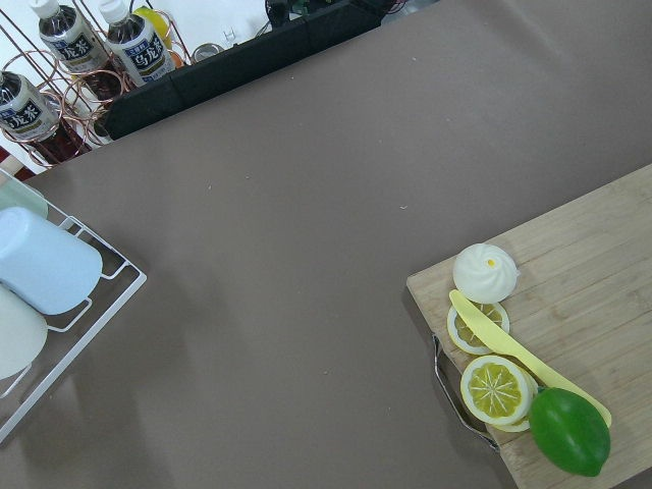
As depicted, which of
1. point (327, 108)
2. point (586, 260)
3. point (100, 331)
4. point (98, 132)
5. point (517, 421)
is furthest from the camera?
point (98, 132)

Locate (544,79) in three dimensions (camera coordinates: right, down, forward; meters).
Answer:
(0.268, -0.206, 0.582)

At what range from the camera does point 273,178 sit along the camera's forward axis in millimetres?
568

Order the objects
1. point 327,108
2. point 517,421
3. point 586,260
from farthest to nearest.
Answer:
point 327,108, point 586,260, point 517,421

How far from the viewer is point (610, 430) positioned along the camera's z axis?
0.41 m

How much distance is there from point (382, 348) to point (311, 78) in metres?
0.36

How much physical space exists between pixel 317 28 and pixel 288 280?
33.9 centimetres

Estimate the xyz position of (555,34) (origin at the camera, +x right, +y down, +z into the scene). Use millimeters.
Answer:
(296, -275, 609)

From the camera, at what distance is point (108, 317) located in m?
0.52

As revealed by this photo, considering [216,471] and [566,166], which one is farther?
[566,166]

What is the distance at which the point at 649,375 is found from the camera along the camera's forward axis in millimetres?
422

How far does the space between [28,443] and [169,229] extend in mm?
260

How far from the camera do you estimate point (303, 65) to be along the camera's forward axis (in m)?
0.64

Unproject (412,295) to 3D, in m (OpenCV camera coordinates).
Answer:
(0.088, 0.050, 0.485)

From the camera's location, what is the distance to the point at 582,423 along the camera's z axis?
36.9cm

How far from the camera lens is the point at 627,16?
607 millimetres

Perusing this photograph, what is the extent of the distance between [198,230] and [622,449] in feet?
1.54

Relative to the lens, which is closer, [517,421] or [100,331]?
[517,421]

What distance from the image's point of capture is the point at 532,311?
0.46 meters

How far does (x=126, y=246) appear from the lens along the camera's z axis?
1.814ft

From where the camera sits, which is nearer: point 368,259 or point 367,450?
point 367,450

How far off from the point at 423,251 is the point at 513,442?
201 millimetres

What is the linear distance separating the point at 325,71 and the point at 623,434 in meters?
0.52
